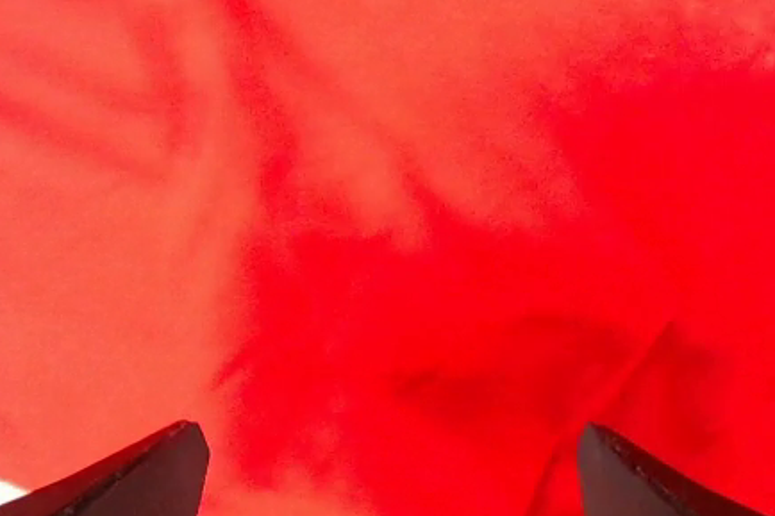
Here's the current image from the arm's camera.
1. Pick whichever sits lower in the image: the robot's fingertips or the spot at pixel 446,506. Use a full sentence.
In the image, the spot at pixel 446,506 appears lower than the robot's fingertips.
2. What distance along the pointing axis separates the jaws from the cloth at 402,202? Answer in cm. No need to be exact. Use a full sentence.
In the gripper's forward direction, the gap from the tips to the cloth at 402,202 measures 8 centimetres.
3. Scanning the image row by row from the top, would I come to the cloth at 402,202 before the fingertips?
Yes.
